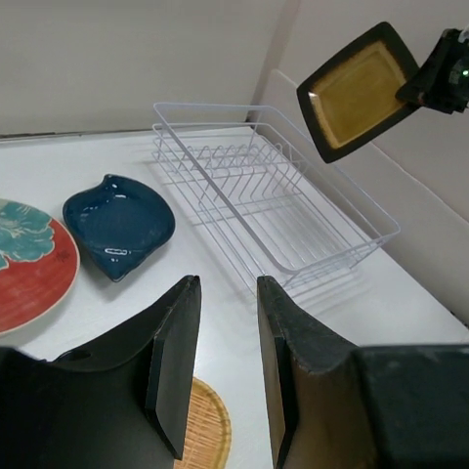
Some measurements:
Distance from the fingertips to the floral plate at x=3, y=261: 42.9 centimeters.
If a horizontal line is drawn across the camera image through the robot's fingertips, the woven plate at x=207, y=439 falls below it.
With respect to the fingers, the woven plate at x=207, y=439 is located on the left.
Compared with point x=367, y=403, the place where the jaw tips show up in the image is higher.
